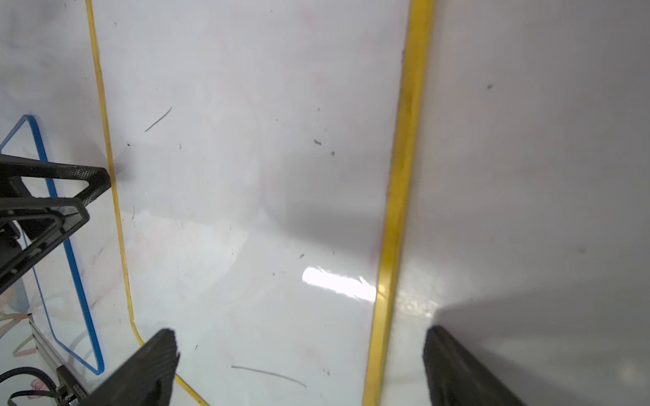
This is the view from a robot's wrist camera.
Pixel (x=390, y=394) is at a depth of 12.3 centimeters.
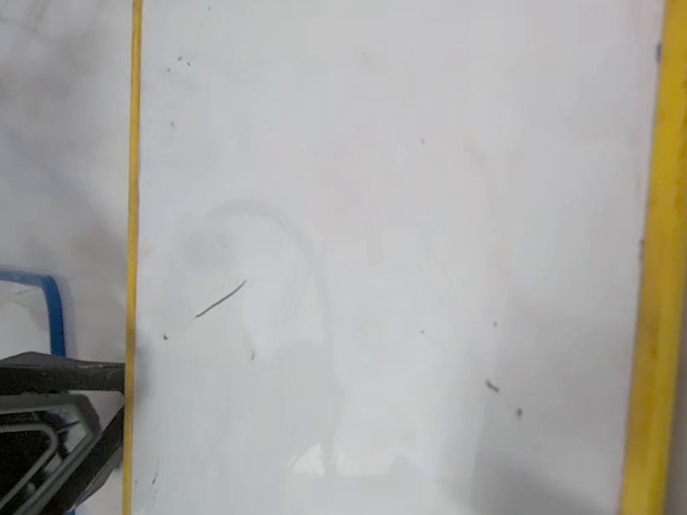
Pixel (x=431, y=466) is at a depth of 12.0 centimeters.
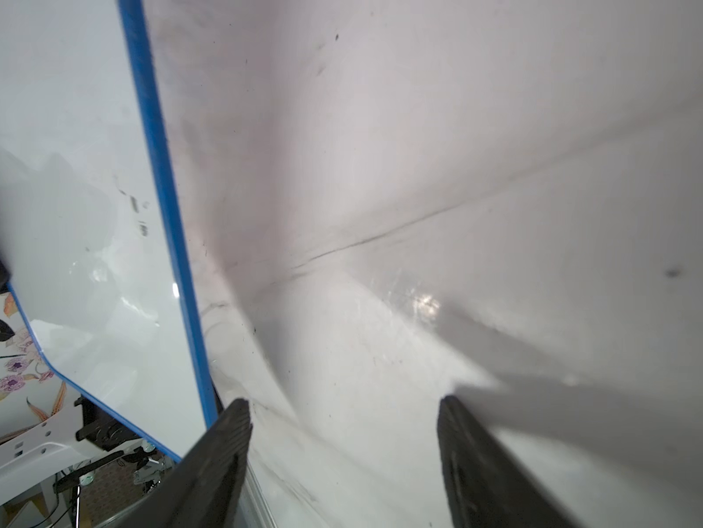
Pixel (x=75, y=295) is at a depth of 16.9 centimeters.
